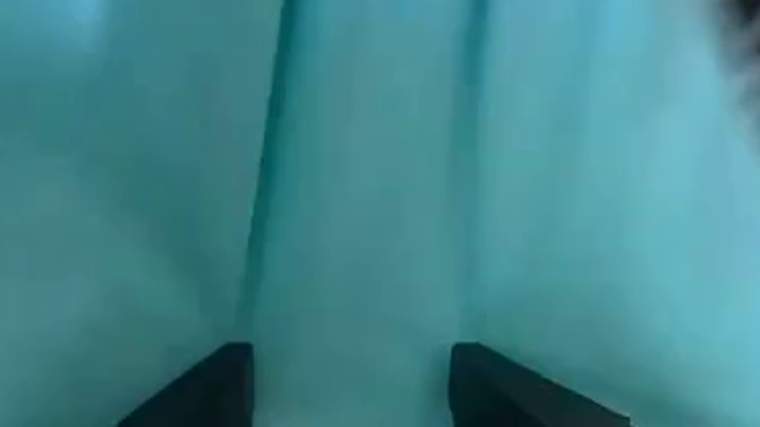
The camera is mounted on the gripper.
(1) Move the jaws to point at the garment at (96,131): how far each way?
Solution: Left by 4.4 cm; up by 3.8 cm
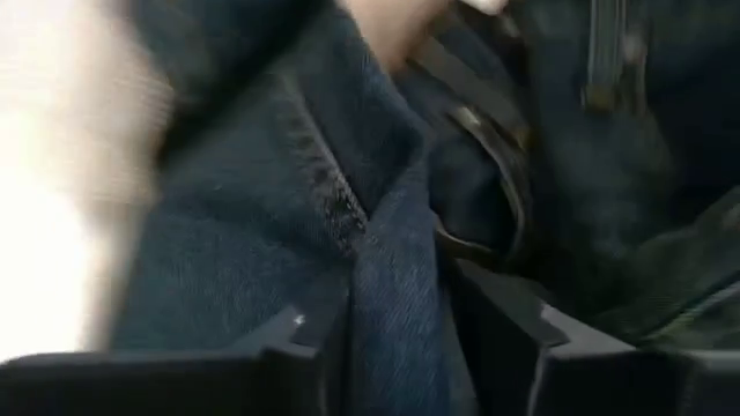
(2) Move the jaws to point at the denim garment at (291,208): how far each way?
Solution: Left by 3.8 cm; up by 1.3 cm
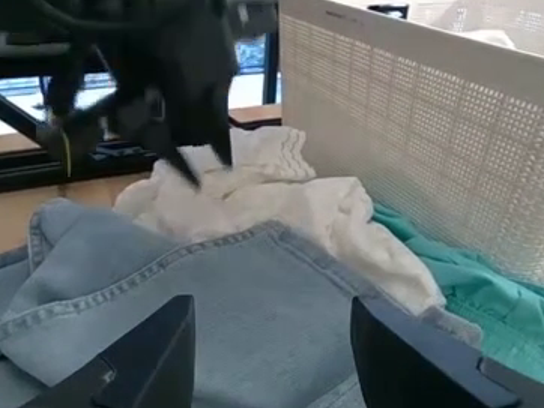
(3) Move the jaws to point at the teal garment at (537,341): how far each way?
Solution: Right by 17.3 cm; down by 11.0 cm
